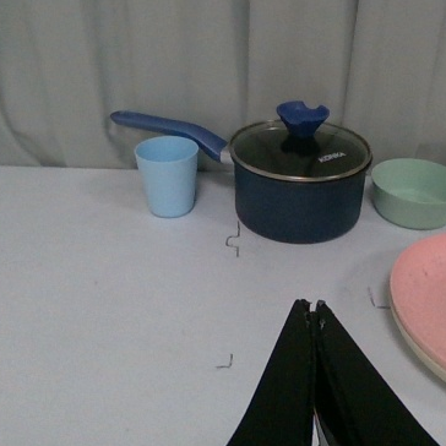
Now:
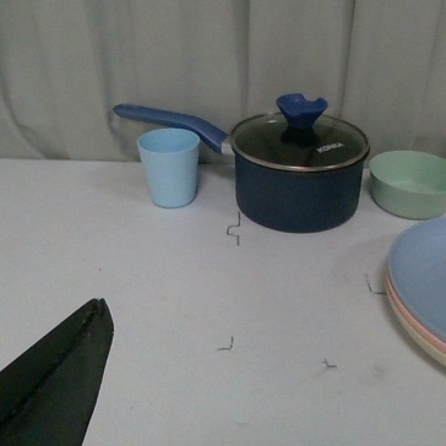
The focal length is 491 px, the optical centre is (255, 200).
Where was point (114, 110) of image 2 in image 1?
[111, 117]
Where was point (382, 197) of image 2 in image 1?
[385, 207]
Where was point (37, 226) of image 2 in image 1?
[32, 236]
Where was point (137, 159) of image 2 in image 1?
[135, 167]
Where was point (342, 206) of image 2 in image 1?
[344, 217]
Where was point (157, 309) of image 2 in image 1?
[154, 324]
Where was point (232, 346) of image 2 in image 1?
[231, 363]
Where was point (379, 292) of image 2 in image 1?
[382, 306]
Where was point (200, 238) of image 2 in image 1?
[198, 249]
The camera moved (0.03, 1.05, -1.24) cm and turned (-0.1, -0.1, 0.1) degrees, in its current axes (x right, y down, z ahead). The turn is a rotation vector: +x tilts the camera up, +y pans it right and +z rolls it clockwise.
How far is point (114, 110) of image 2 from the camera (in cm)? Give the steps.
Same point in image 1: (111, 117)
Lens distortion: small
Without the rotation = (111, 117) rotated by (0.1, 0.1, -0.1) degrees = (112, 116)
Shift in y = 116 − 110 = 6 px, too small to triangulate
Estimated depth ≈ 66.3 cm
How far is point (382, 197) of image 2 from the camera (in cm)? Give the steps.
Same point in image 1: (385, 207)
Lens distortion: small
Without the rotation = (385, 207) rotated by (0.1, 0.1, -0.1) degrees = (386, 206)
Shift in y = 206 − 197 = 9 px, too small to triangulate
Estimated depth ≈ 62.3 cm
